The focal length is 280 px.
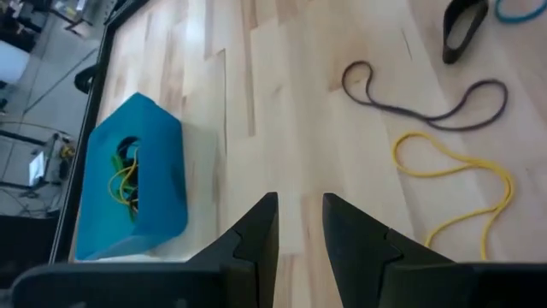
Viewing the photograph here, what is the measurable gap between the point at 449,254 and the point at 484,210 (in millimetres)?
35

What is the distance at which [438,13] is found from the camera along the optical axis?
229mm

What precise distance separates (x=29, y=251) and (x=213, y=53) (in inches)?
103.64

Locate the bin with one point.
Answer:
[132, 179]

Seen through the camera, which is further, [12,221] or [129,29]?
[12,221]

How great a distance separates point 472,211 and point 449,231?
19 millimetres

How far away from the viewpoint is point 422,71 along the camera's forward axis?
0.223 meters

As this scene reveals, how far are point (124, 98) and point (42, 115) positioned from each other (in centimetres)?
428.9

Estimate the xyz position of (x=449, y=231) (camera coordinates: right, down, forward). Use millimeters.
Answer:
(115, 49, 181)

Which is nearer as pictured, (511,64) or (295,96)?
(511,64)

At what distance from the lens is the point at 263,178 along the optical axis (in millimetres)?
282

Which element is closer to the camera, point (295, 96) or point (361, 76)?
point (361, 76)

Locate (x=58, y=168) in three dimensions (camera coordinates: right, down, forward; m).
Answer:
(-2.289, 0.120, 2.882)

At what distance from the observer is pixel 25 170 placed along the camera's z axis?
3049 mm

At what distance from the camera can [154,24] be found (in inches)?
21.65

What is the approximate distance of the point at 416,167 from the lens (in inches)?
8.04

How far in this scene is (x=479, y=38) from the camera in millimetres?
206

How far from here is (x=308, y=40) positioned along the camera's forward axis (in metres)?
0.303
